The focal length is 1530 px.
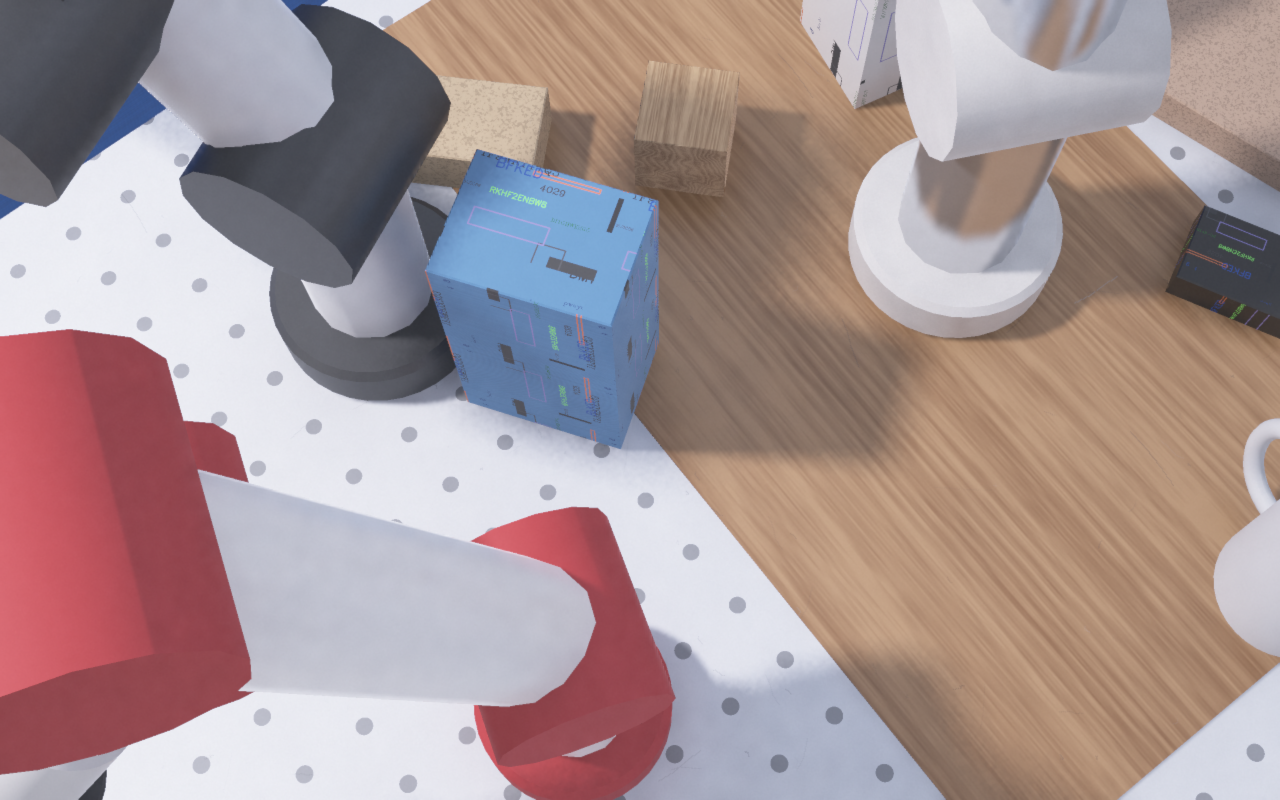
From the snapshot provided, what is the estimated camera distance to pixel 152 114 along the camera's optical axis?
1296 millimetres

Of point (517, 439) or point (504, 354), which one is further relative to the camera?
point (517, 439)

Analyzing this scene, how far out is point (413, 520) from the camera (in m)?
0.80

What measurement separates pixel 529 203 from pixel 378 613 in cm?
29.2

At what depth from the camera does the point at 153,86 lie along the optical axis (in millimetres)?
617

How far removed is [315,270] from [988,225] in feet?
1.08

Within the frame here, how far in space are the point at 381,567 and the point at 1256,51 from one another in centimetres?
65.3

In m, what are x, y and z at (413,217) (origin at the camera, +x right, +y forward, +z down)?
(-0.111, 0.747, -0.089)

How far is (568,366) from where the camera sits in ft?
2.38

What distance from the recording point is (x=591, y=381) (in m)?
0.73

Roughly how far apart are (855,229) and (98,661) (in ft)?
1.90

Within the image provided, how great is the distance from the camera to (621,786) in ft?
2.37

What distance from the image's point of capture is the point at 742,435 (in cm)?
81.7

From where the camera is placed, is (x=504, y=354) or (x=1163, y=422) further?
(x=1163, y=422)

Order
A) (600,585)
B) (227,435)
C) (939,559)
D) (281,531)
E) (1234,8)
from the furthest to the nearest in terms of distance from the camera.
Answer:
(1234,8) > (939,559) > (600,585) > (227,435) > (281,531)

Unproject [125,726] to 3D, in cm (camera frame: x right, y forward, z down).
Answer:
(-12.1, 36.0, 7.7)

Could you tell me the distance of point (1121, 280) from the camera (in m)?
0.85
